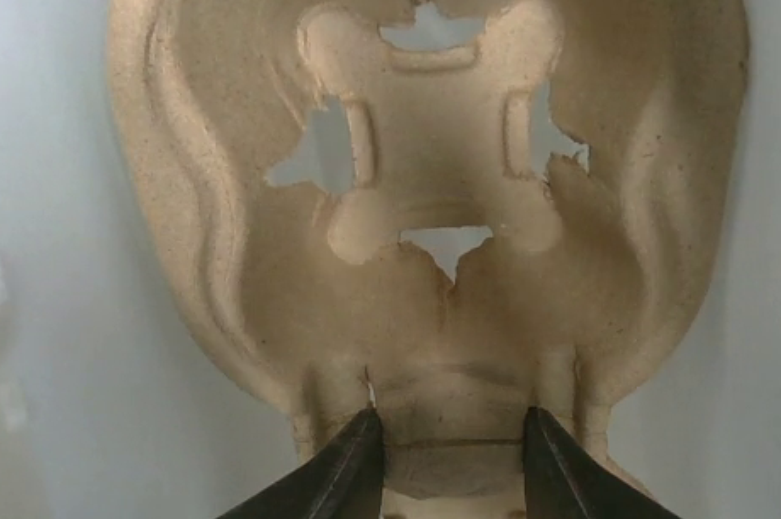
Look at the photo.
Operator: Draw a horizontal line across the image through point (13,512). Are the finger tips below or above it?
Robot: above
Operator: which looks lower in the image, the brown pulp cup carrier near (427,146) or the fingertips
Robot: the fingertips
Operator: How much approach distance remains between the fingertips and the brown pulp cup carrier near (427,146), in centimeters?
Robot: 3.5 centimeters
